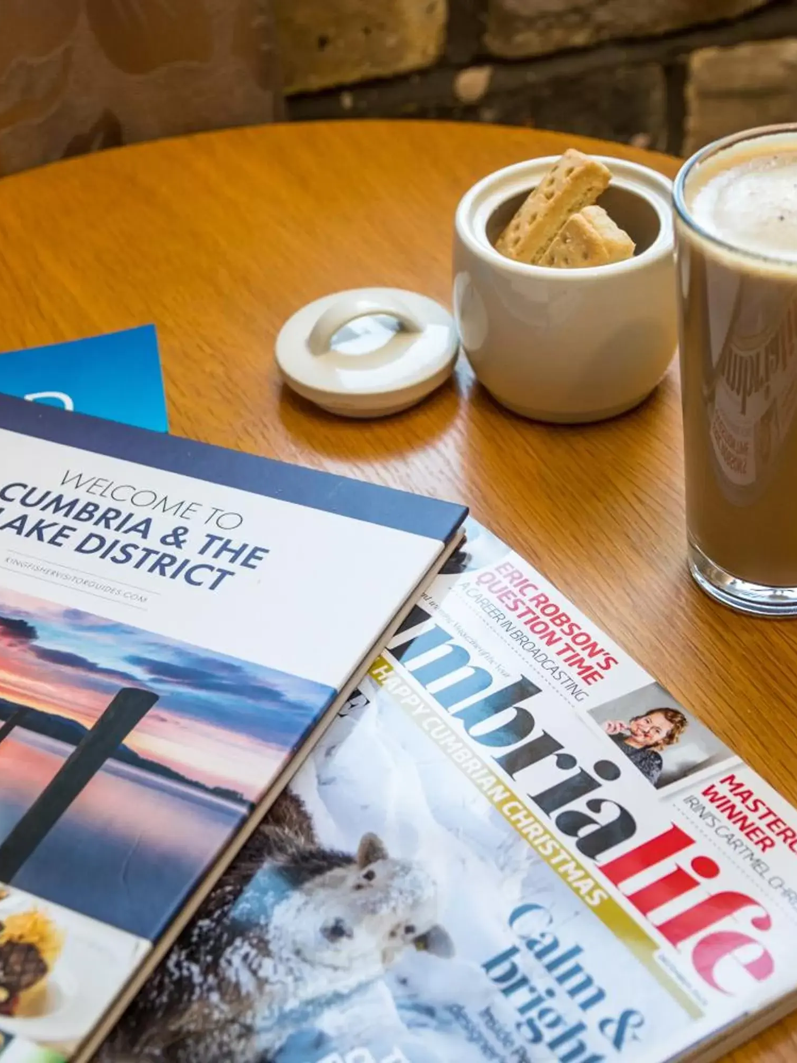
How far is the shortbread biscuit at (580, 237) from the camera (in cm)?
57.8
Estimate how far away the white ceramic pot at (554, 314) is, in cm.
59.4
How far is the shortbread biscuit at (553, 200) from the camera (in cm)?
58.7
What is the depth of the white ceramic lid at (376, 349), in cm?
64.8
